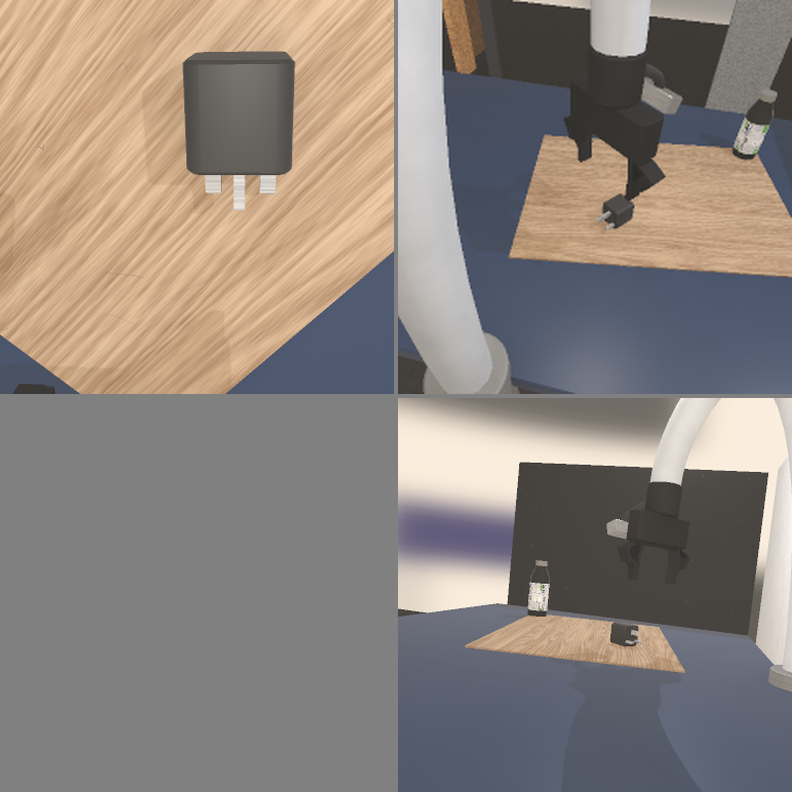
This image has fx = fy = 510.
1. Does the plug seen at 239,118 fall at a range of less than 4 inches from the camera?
no
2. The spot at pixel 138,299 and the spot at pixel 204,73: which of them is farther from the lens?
the spot at pixel 138,299
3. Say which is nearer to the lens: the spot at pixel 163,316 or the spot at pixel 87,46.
the spot at pixel 87,46
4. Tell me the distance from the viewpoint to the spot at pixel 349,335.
about 9.4 inches
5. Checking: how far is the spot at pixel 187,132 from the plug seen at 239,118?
about 0.7 inches
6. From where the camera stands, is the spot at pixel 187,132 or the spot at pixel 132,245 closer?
the spot at pixel 187,132
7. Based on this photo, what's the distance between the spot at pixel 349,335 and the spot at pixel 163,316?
about 3.5 inches
